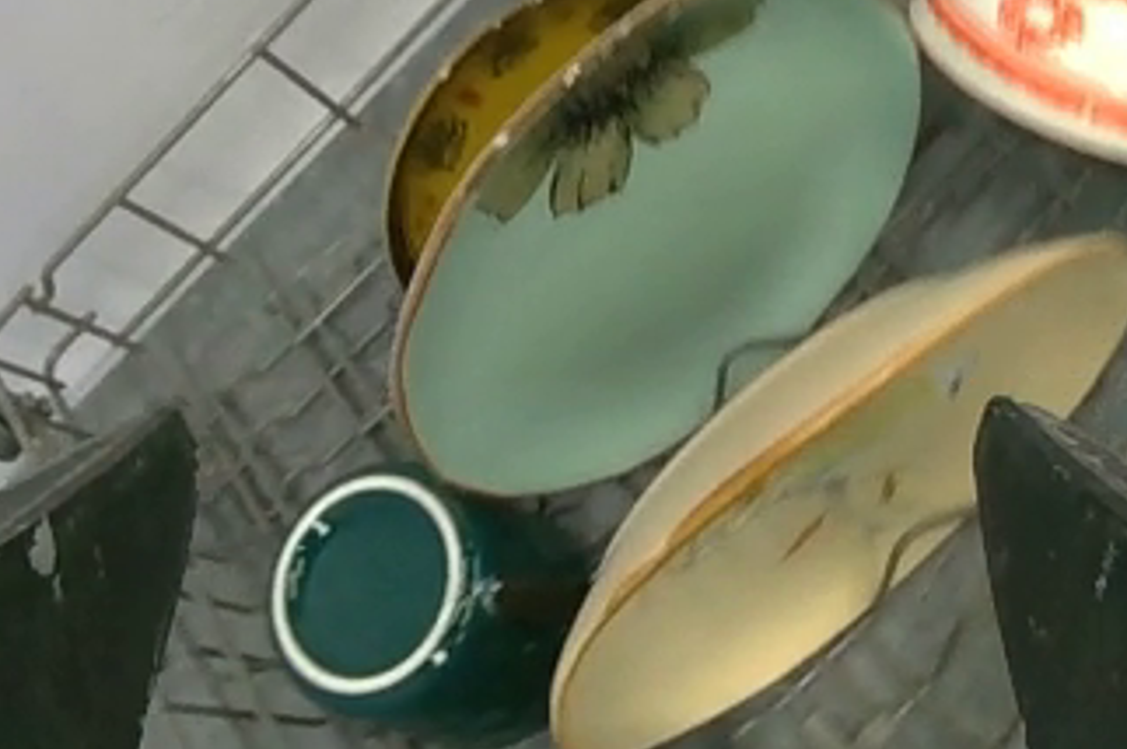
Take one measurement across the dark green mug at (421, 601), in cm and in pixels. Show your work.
Physical size ~ 7.1 cm
Endpoints: (384, 720), (455, 497)
Apparent size = sqrt((455 - 384)**2 + (720 - 497)**2) = 234 px
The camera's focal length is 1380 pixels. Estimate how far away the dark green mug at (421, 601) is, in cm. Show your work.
Depth = focal length * physical size / apparent size = 1380 * 7.1 / 234 = 41.9 cm
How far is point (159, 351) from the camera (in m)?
0.635
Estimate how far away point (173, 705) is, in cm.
54.5
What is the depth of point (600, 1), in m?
0.457
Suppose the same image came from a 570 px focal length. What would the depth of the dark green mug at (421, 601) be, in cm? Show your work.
Depth = focal length * physical size / apparent size = 570 * 7.1 / 234 = 17.3 cm
